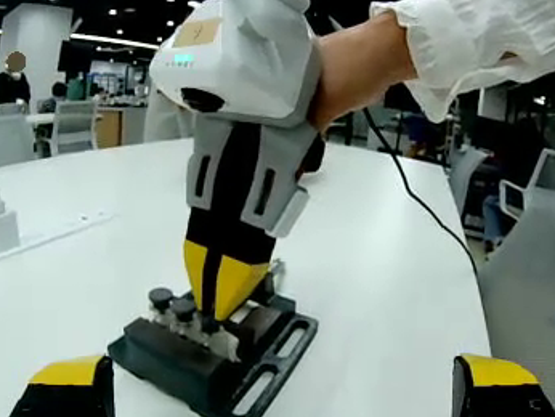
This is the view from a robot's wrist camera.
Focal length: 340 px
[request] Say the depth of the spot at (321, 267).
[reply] About 45.6 centimetres
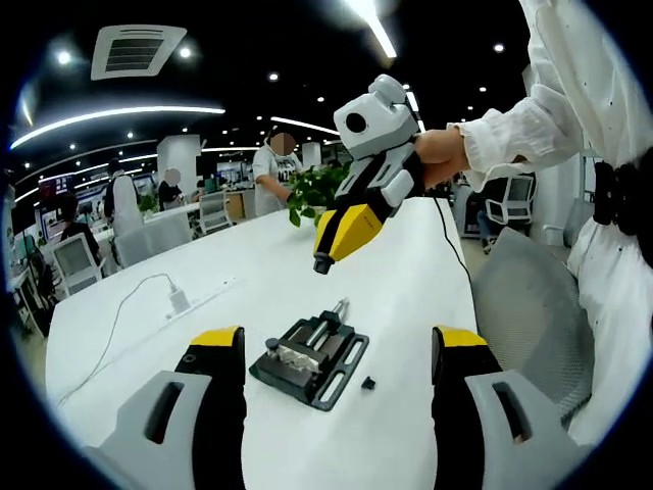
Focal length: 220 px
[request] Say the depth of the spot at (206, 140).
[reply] About 499.0 centimetres
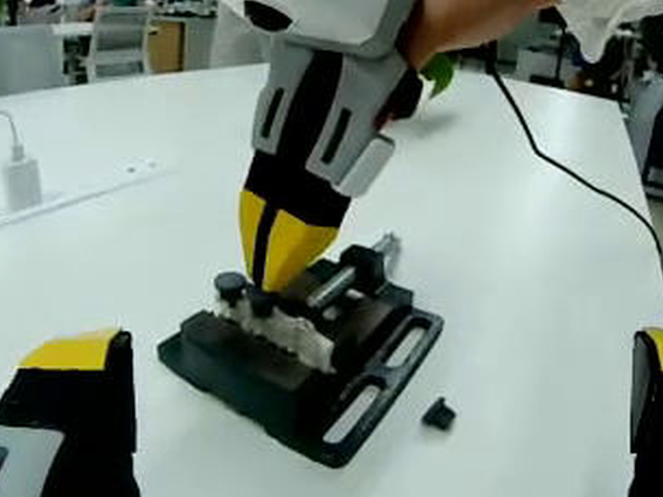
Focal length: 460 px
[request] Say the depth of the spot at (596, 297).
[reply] About 37.0 centimetres
